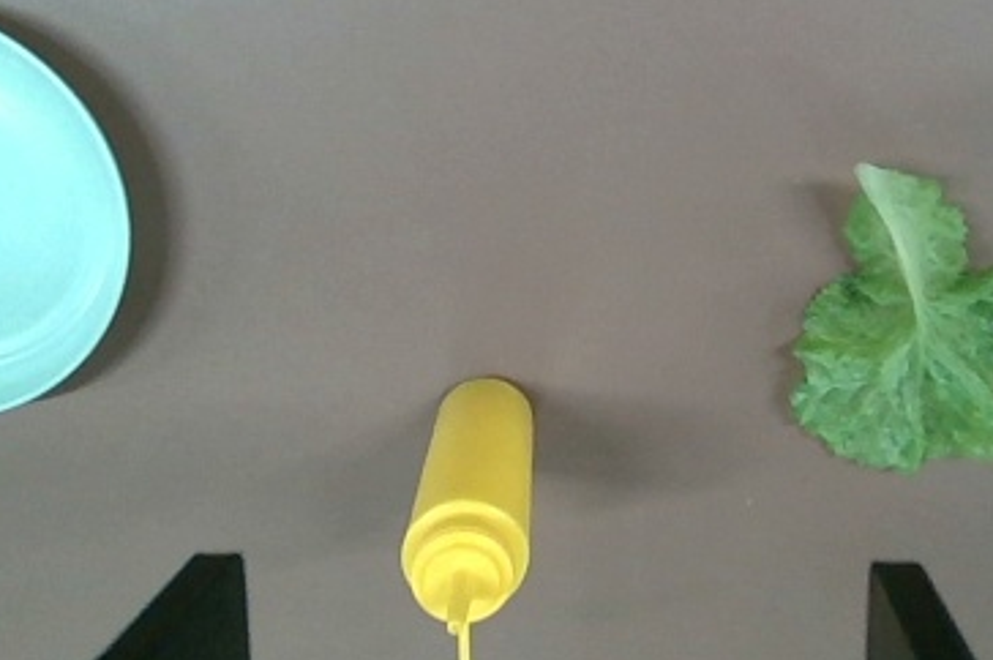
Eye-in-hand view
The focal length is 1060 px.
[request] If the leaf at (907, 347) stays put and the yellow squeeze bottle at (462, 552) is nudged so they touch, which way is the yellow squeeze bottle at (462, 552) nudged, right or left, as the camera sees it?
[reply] right
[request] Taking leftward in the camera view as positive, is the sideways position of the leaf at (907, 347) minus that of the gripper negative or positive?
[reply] negative
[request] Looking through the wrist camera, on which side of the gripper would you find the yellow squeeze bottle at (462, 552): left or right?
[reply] left
